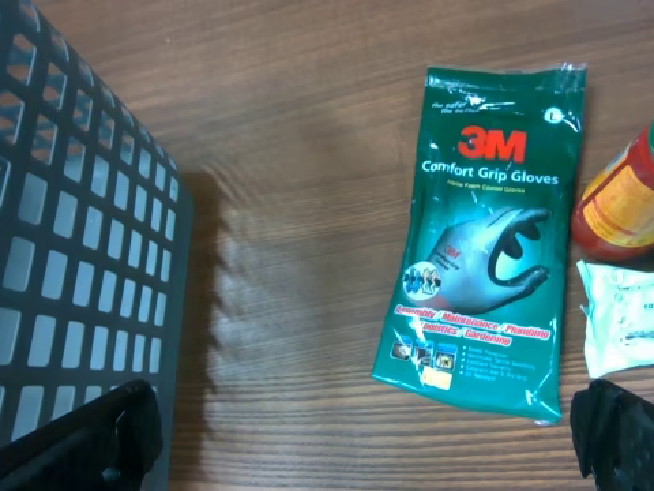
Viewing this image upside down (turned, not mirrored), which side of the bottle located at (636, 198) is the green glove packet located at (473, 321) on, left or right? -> Right
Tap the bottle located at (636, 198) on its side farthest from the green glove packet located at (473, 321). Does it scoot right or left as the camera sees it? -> Left
